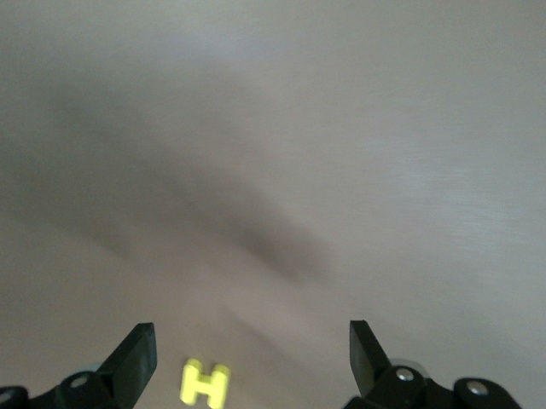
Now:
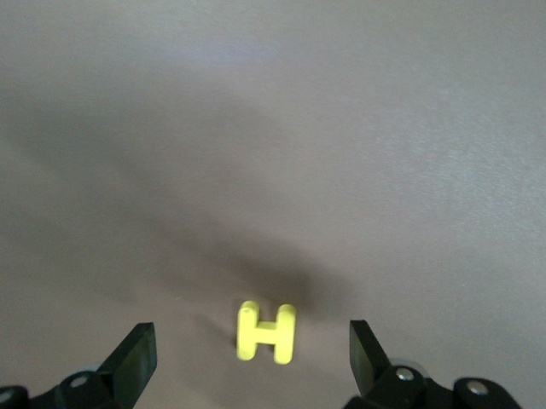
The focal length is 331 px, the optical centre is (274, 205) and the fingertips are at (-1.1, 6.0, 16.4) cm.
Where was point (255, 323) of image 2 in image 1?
[196, 376]
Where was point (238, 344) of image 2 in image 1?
[182, 390]
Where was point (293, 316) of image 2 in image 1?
[225, 376]
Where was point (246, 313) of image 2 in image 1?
[190, 370]
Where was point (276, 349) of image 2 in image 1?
[210, 399]
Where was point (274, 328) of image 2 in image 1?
[210, 383]
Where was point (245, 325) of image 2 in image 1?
[188, 377]
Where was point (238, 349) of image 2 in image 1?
[181, 394]
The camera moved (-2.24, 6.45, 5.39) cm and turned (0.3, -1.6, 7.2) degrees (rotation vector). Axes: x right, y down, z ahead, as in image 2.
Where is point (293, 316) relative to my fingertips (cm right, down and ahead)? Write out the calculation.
Same point in image 1: (225, 376)
Lens distortion: small
Corrected for the turn = (225, 376) rotated by (-0.3, 1.6, -7.2) degrees = (256, 382)
Shift in y = 382 - 316 = 66 px
Pixels from centre = 382 - 205 = 177 px
Depth = (focal length * move down - pixels from centre * move ahead) / shift = (331 * 6.45 - 177 * 5.39) / 66 = (2134.95 - 954.03) / 66 = 1180.92 / 66 = 17.9 cm
Right of the camera = (x - centre x) * depth / focal length = (293 - 274) * 17.9 / 331 = 1.0 cm
Down from the camera = (y - centre y) * depth / focal length = (316 - 205) * 17.9 / 331 = 6.0 cm
From the fingertips = (right, down, depth) - fingertips = (1.0, 6.0, 17.9) - (-1.1, 6.0, 16.4) = (2.1, 0.0, 1.5) cm
Between the fingers? maybe
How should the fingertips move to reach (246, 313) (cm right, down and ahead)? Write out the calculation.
Same point in image 1: (190, 370)
Lens distortion: small
Corrected for the turn = (190, 370) rotated by (-0.3, 1.6, -7.2) degrees = (221, 380)
Shift in y = 380 - 313 = 67 px
Pixels from centre = 380 - 205 = 175 px
Depth = (focal length * move down - pixels from centre * move ahead) / shift = (331 * 6.45 - 175 * 5.39) / 67 = (2134.95 - 943.25) / 67 = 1191.7 / 67 = 17.8 cm
Right of the camera = (x - centre x) * depth / focal length = (246 - 274) * 17.8 / 331 = -1.5 cm
Down from the camera = (y - centre y) * depth / focal length = (313 - 205) * 17.8 / 331 = 5.8 cm
From the fingertips = (right, down, depth) - fingertips = (-1.5, 5.8, 17.8) - (-1.1, 6.0, 16.4) = (-0.4, -0.2, 1.4) cm
Between the fingers? maybe
